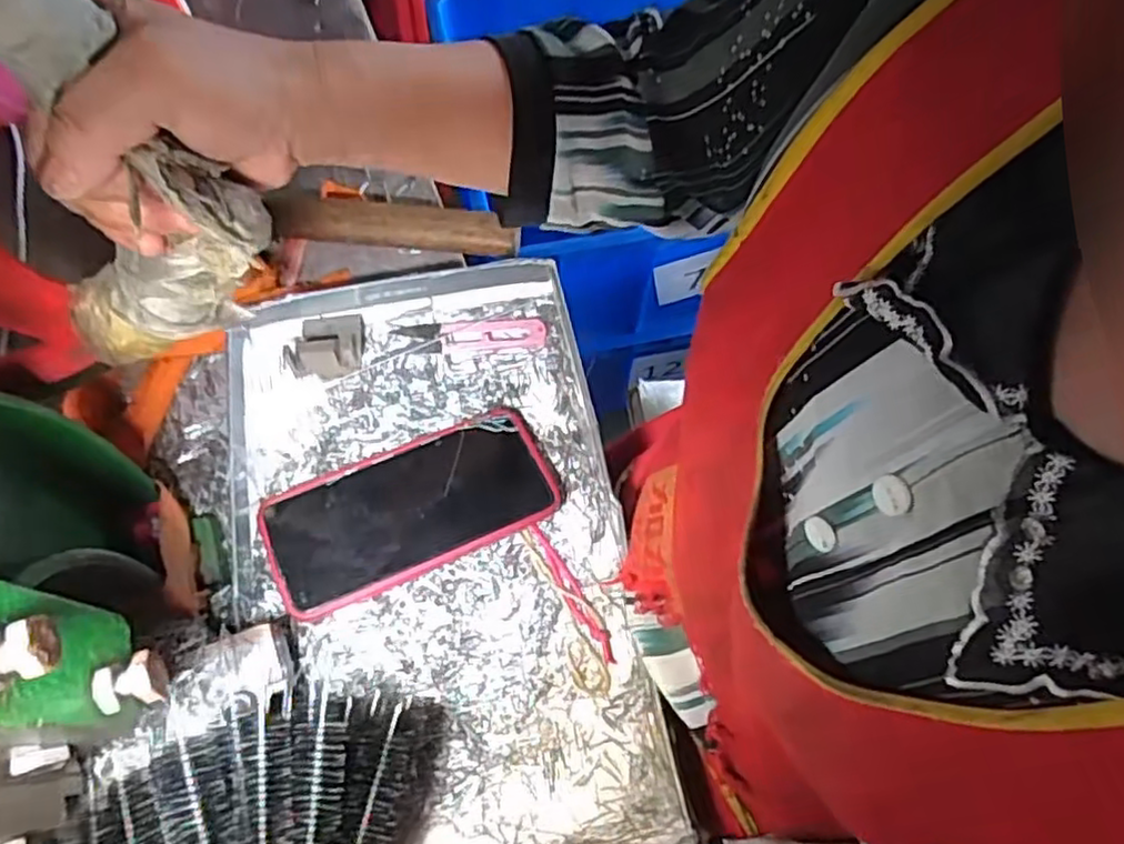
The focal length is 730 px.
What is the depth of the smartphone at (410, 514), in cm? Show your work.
Edge pixels: (271, 566), (548, 457)
True size across the view ≈ 17.2 cm
Apparent size = √((548 - 271)² + (566 - 457)²) = 298 px
Depth = focal length · true size / apparent size = 730 · 17.2 / 298 = 42.1 cm
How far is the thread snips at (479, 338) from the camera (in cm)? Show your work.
Edge pixels: (395, 336), (547, 328)
True size across the view ≈ 10.2 cm
Apparent size = √((547 - 395)² + (336 - 328)²) = 152 px
Depth = focal length · true size / apparent size = 730 · 10.2 / 152 = 49.0 cm
